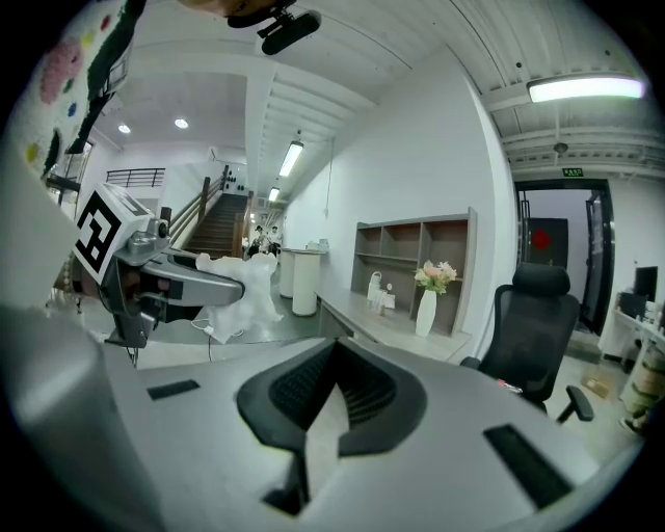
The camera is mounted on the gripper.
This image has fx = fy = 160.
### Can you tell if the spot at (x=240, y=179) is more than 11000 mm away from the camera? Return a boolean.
False

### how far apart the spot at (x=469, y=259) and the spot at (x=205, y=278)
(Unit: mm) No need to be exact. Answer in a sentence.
The distance from the spot at (x=469, y=259) to the spot at (x=205, y=278) is 838 mm.

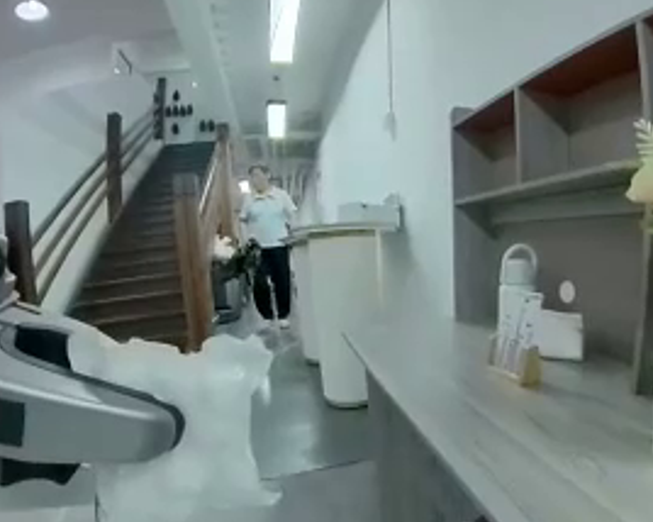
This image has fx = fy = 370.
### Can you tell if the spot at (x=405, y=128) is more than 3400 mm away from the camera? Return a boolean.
False

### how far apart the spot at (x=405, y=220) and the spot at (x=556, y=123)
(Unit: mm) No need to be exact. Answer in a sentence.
The distance from the spot at (x=405, y=220) to the spot at (x=556, y=123) is 1118 mm.

